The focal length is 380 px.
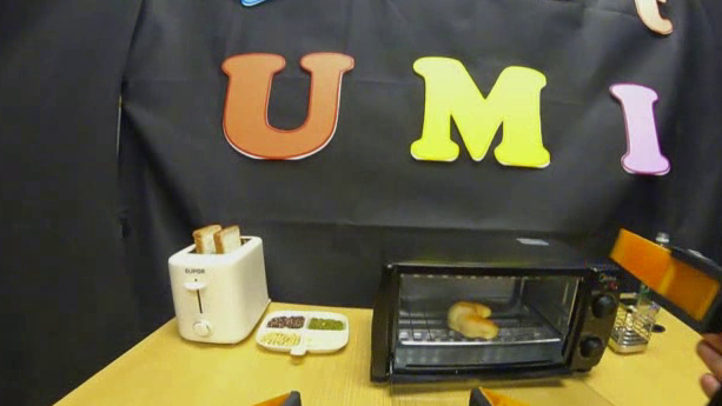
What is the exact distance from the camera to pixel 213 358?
1.593 feet

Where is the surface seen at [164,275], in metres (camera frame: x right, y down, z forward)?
(-0.484, 0.189, 0.814)

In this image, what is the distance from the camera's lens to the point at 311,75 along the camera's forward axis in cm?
84.2

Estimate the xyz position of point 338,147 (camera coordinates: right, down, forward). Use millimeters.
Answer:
(-52, -143, 845)

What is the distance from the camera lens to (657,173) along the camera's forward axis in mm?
764

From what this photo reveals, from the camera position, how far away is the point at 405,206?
33.11 inches

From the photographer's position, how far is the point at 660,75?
0.737 metres

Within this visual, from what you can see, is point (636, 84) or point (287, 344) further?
point (636, 84)

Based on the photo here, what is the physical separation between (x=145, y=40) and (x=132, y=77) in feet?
0.364

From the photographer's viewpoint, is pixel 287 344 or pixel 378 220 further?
pixel 378 220

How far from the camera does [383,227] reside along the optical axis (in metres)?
0.838

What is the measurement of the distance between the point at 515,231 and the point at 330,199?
0.436 metres

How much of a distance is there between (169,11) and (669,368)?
4.387 ft

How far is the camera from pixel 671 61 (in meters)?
0.716

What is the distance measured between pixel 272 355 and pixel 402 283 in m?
0.252

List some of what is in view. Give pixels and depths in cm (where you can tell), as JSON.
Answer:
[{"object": "black electric oven", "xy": [494, 320]}, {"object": "small tray", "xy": [303, 331], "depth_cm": 57.6}]

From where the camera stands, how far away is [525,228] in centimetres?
82.1

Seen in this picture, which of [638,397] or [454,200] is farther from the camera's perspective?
[454,200]
